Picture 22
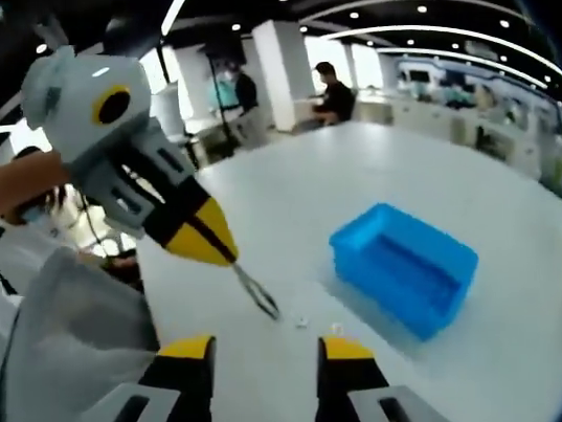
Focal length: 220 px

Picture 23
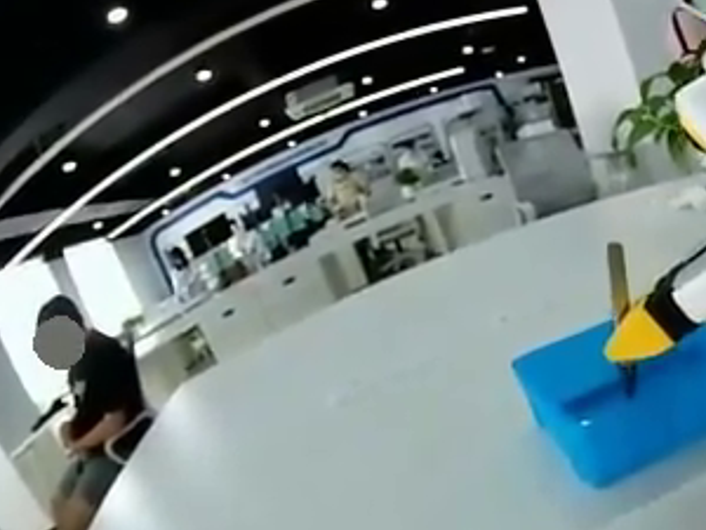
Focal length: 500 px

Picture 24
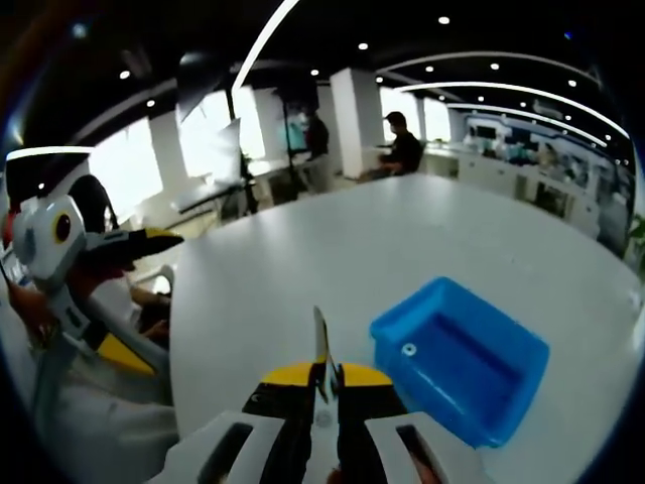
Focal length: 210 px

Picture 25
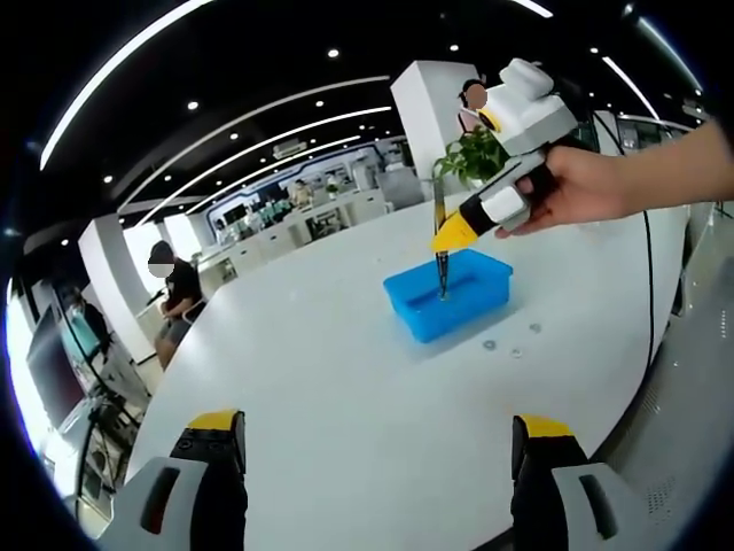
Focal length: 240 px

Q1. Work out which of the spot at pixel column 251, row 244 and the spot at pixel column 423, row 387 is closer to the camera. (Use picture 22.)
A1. The spot at pixel column 423, row 387.

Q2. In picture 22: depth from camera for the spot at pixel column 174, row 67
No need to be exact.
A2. 322 centimetres.

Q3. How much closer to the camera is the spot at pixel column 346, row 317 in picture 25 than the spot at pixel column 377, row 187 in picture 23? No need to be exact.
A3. 447 centimetres.

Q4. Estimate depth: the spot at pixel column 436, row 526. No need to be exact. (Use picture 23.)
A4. 29 centimetres.

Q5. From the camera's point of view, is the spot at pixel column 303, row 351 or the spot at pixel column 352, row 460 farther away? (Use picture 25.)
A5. The spot at pixel column 303, row 351.

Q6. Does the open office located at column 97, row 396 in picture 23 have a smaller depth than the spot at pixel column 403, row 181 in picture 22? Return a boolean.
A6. False

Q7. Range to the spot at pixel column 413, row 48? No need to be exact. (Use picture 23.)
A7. 504 centimetres.

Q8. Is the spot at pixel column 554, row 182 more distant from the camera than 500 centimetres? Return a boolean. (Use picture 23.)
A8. False

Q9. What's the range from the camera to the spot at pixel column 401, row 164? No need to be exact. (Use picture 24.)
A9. 172 centimetres.

